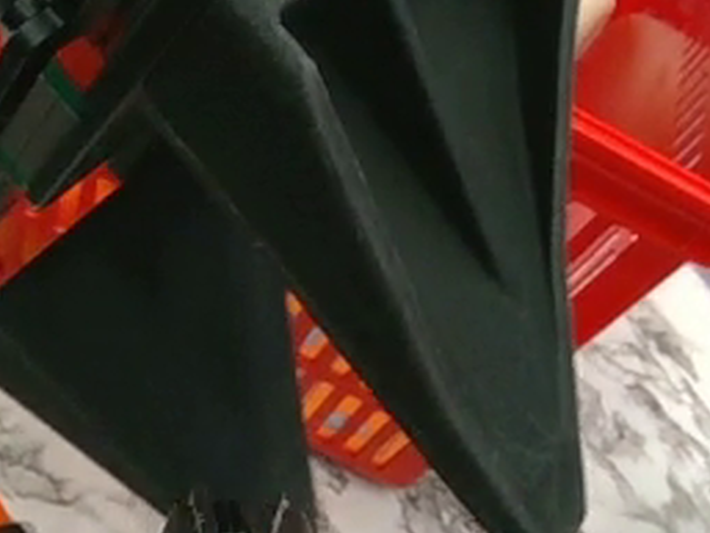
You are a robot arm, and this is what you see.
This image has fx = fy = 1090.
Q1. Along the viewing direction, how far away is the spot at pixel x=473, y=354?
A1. 5.5 inches

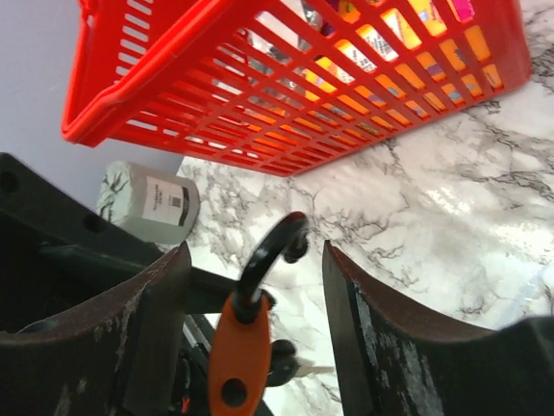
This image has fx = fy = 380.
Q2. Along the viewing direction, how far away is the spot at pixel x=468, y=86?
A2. 11.1 inches

